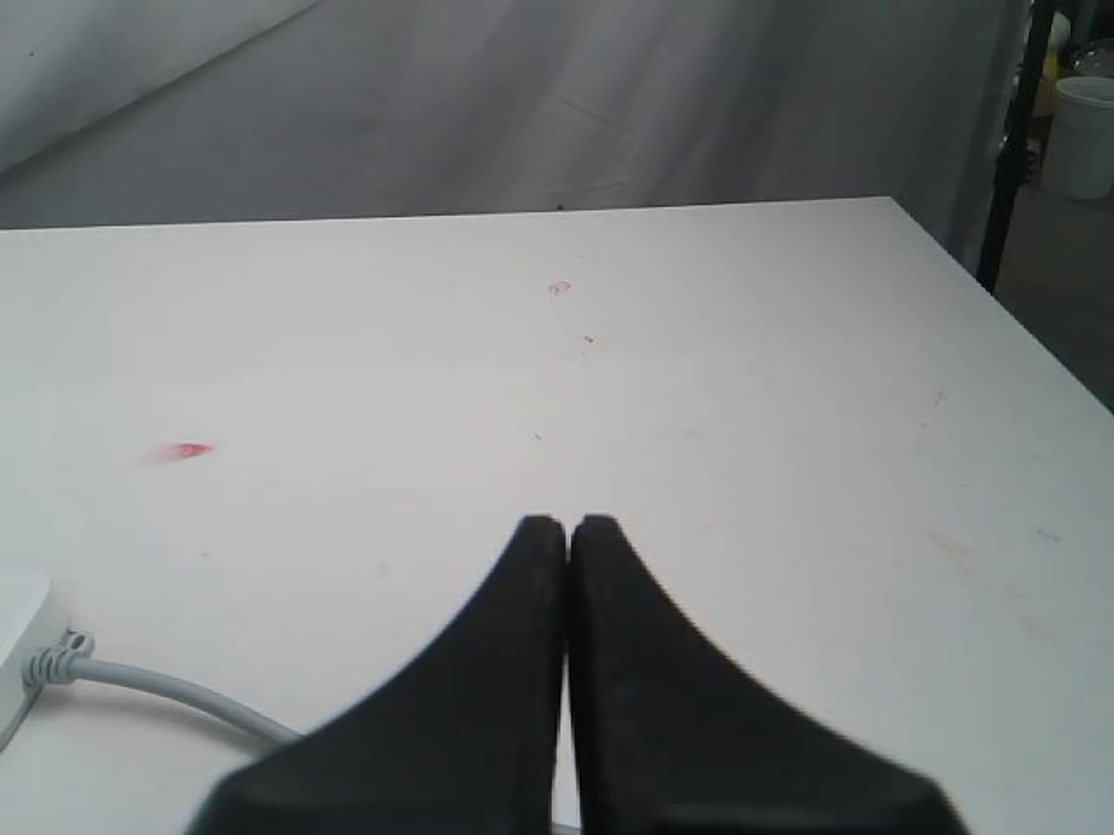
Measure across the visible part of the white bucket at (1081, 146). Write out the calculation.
Actual size ≈ 37.3 cm
Edge pixels: (1078, 77), (1078, 199)
Size in pixels = 199 − 77 = 122 px
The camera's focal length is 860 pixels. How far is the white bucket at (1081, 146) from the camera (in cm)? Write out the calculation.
Depth = focal length × actual size / size in pixels = 860 × 37.3 / 122 = 262.9 cm
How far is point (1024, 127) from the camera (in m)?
0.902
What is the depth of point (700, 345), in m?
0.509
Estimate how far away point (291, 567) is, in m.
0.361
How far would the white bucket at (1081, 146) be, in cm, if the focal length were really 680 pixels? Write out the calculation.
Depth = focal length × actual size / size in pixels = 680 × 37.3 / 122 = 207.9 cm
